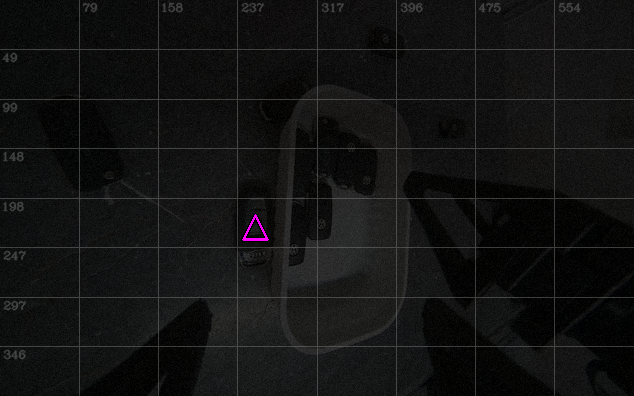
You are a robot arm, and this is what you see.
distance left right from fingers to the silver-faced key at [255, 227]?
Left: 6.4 centimetres.

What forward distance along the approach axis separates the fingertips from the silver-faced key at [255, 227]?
12.9 centimetres.

